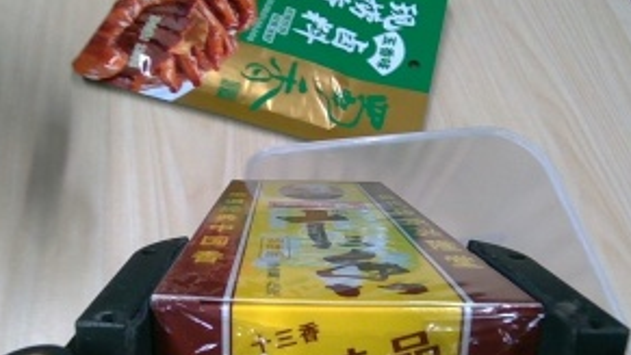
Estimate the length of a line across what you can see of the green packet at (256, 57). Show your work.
Actual size ≈ 24.3 cm
Endpoints: (76, 57), (434, 57)
Size in the image = 434 - 76 = 358 px
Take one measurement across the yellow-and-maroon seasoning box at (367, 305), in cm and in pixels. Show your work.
Actual size ≈ 5.7 cm
Endpoints: (152, 303), (540, 308)
Size in the image = √((540 - 152)² + (308 - 303)²) = 388 px
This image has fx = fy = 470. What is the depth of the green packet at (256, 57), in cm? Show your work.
Depth = focal length × actual size / size in the image = 470 × 24.3 / 358 = 31.9 cm
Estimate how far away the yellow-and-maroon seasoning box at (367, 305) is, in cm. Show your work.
Depth = focal length × actual size / size in the image = 470 × 5.7 / 388 = 6.9 cm
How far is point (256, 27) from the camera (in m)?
0.32
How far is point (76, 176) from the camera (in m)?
0.28
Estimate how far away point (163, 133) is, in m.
0.30
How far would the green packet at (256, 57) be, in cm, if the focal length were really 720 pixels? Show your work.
Depth = focal length × actual size / size in the image = 720 × 24.3 / 358 = 48.9 cm
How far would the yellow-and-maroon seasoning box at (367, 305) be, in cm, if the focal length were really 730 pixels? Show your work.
Depth = focal length × actual size / size in the image = 730 × 5.7 / 388 = 10.7 cm
